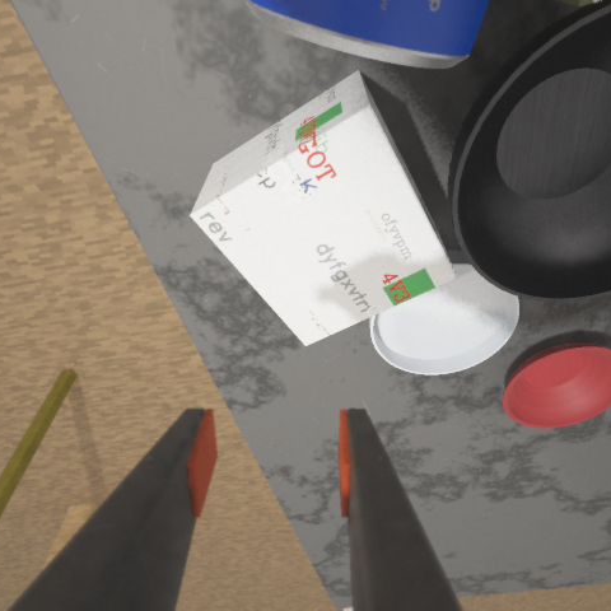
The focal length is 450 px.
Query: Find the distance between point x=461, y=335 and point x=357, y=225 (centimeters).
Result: About 16 centimeters.
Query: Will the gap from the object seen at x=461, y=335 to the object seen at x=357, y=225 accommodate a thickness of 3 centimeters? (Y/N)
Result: N.
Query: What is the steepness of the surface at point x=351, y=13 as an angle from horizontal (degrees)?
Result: About 7 deg.
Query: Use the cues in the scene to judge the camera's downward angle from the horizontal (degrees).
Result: About 51 deg.
